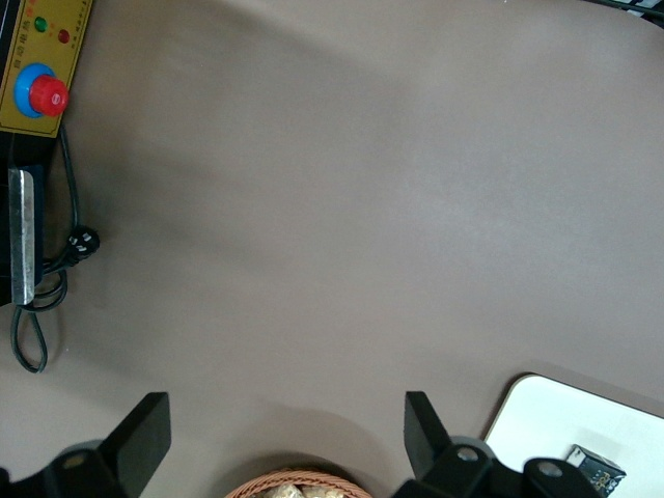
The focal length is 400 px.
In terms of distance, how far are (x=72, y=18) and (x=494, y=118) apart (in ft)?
1.636

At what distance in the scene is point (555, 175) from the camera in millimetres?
490

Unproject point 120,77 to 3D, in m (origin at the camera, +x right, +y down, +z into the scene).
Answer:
(-0.260, -0.215, 0.486)

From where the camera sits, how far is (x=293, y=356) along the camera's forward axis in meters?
0.544

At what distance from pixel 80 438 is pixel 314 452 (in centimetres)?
34.9

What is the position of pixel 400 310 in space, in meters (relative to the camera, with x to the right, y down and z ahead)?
(0.086, 0.074, 0.526)

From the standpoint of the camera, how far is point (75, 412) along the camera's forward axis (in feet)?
1.907

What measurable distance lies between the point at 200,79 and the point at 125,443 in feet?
1.555

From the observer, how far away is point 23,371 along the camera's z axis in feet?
1.879

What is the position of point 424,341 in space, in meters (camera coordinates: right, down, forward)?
(0.119, 0.116, 0.532)

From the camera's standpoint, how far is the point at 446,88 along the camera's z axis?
476 mm

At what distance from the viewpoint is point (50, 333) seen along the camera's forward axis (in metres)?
0.558

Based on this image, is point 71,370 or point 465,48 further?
point 71,370

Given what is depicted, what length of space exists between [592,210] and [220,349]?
1.681ft

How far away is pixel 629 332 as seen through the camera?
0.521m

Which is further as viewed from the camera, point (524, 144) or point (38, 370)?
point (38, 370)

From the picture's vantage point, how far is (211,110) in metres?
0.491

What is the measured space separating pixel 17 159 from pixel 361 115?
15.60 inches

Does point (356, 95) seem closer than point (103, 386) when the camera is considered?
Yes

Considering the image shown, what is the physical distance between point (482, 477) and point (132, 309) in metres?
0.547

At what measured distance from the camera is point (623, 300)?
51.5 centimetres
